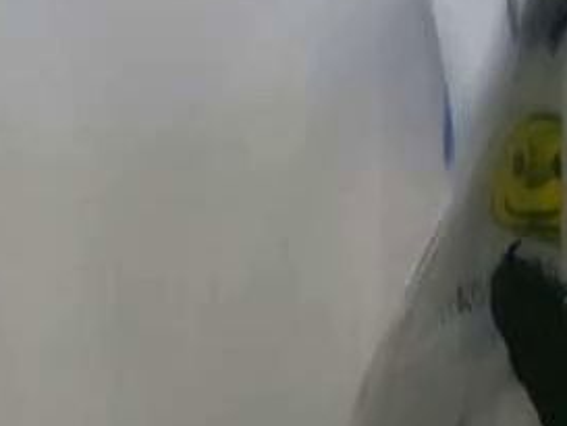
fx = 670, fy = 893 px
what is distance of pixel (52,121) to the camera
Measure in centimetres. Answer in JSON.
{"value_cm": 48.6}

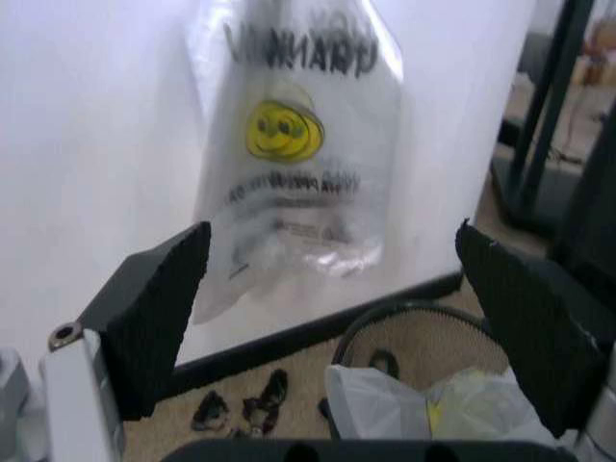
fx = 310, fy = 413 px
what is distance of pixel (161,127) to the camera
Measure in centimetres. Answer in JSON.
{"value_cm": 40.1}

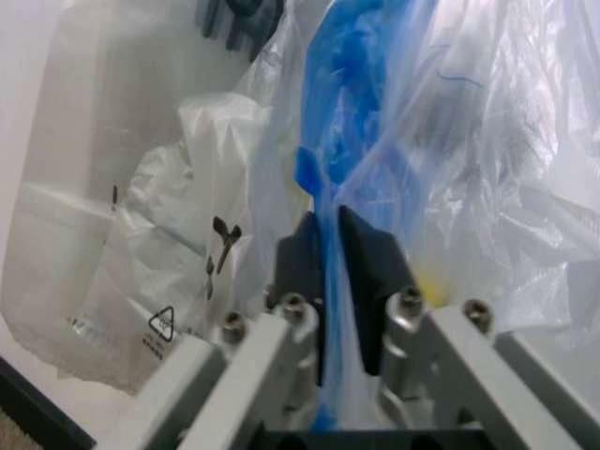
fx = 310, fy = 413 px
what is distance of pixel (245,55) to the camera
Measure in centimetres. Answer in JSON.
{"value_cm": 19.9}

